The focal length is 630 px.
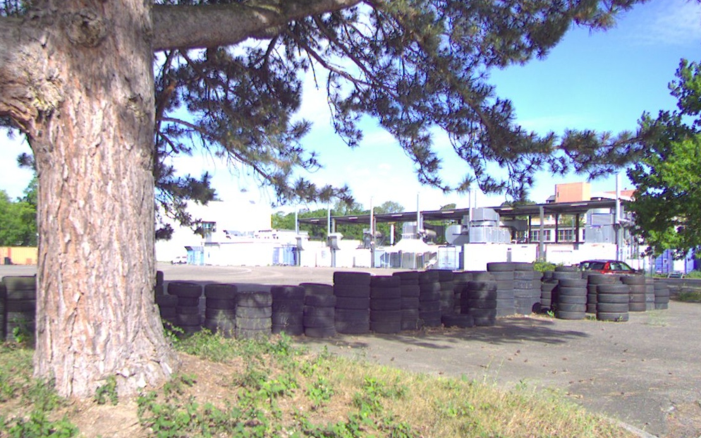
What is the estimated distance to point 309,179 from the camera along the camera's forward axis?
28.4 ft

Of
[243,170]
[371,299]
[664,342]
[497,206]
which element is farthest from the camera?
[497,206]

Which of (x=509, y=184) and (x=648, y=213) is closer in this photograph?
(x=509, y=184)

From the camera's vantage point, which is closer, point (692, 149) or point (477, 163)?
point (477, 163)

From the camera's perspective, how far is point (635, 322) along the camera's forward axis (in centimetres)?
1424

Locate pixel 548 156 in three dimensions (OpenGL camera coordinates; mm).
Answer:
(2878, 870, -9723)

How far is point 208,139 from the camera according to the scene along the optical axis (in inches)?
291

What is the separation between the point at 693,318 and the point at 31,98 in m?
16.1

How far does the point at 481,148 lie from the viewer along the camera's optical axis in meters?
8.69

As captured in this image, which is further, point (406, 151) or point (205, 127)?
point (406, 151)

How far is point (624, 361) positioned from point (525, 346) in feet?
5.15

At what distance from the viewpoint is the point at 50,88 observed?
4.18m

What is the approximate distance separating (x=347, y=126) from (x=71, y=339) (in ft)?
28.8

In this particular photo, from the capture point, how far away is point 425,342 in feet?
35.2

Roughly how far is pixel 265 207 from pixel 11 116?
13.0 feet

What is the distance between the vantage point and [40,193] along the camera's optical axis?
4354mm

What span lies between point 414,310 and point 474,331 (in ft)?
4.04

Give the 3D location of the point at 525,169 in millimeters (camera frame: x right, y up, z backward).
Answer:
(2637, 715, -10016)

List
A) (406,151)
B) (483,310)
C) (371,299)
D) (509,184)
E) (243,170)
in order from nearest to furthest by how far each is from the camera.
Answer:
(243,170), (406,151), (509,184), (371,299), (483,310)

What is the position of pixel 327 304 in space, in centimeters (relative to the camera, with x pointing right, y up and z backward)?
(-43, -148, -1123)

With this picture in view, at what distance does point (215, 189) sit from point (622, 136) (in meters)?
7.09

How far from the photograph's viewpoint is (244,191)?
7.85 m

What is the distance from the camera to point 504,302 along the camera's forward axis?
1579 cm
